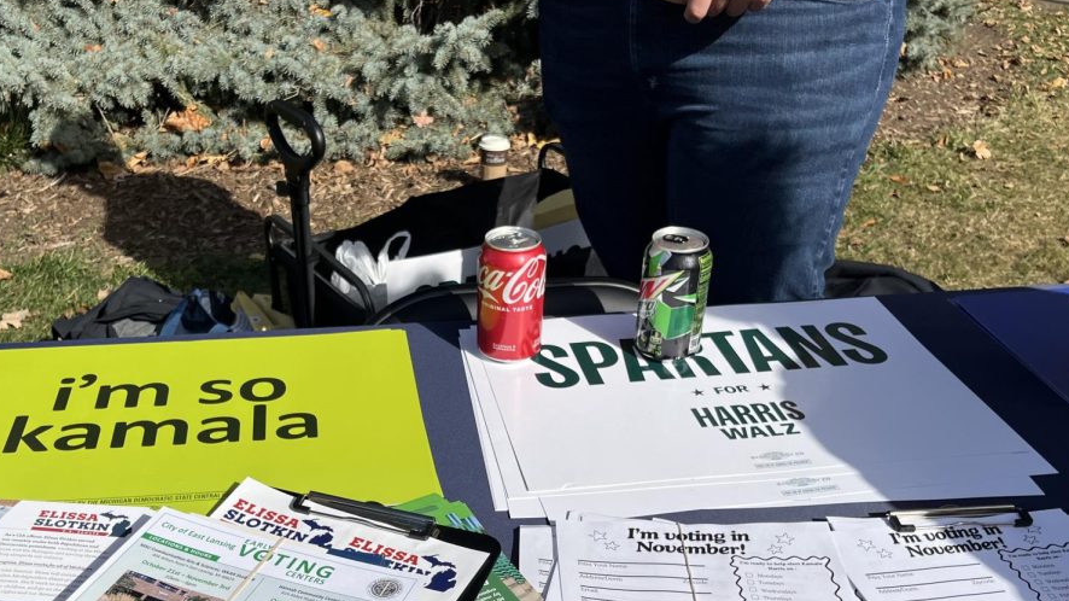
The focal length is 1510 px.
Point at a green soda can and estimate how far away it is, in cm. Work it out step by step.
Pixel: (673, 293)
Opposite edges: (660, 360), (684, 227)
Apparent span = √((684 - 660)² + (360 - 227)²) = 135 px
Real span ≈ 11.4 cm
Depth = focal length · real span / apparent span = 1510 · 11.4 / 135 = 127.5 cm
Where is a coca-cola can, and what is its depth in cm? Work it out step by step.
Pixel: (510, 293)
Opposite edges: (508, 360), (514, 227)
Apparent span = √((514 - 508)² + (360 - 227)²) = 133 px
Real span ≈ 11.2 cm
Depth = focal length · real span / apparent span = 1510 · 11.2 / 133 = 127.2 cm
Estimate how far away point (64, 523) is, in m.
1.108
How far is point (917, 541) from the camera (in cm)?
111.1
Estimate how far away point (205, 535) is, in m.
1.089
